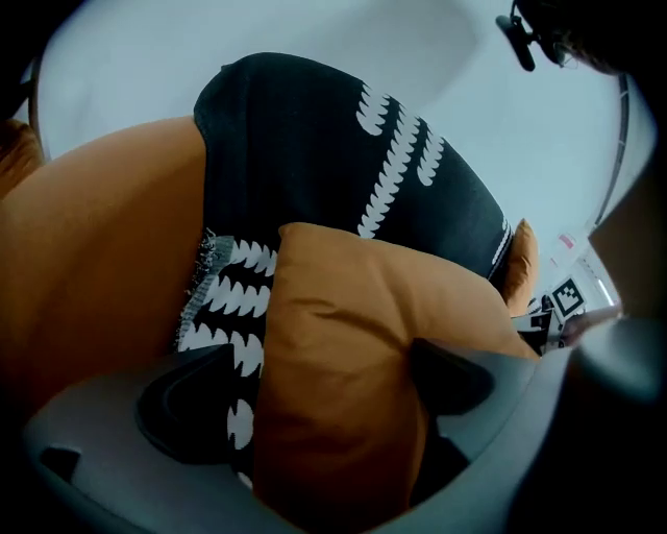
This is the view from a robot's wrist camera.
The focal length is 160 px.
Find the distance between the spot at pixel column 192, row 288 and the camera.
14.7 centimeters
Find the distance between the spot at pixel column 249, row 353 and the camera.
13.7 centimeters
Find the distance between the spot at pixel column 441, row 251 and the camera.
34.0 centimeters
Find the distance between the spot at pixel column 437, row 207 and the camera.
26.8 centimeters
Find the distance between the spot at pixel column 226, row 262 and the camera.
17.5 centimeters
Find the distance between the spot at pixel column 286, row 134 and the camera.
15.8 centimeters
